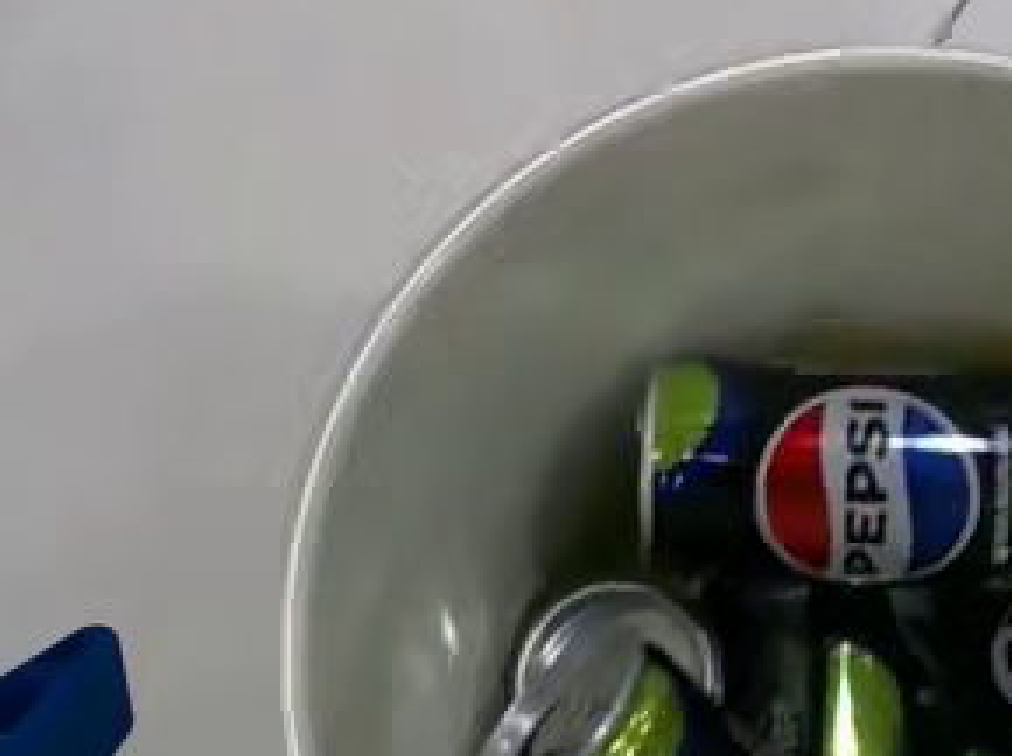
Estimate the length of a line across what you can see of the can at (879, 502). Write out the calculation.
Physical span ≈ 4.7 cm
Edges: (876, 584), (885, 374)
Apparent span = sqrt((885 - 876)^2 + (584 - 374)^2) = 210 px
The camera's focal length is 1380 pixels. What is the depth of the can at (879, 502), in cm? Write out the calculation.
Depth = focal length * physical span / apparent span = 1380 * 4.7 / 210 = 30.9 cm
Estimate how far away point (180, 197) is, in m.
0.527
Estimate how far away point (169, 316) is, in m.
0.504
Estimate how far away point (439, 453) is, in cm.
27.6
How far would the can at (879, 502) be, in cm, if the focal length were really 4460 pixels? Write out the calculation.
Depth = focal length * physical span / apparent span = 4460 * 4.7 / 210 = 99.8 cm
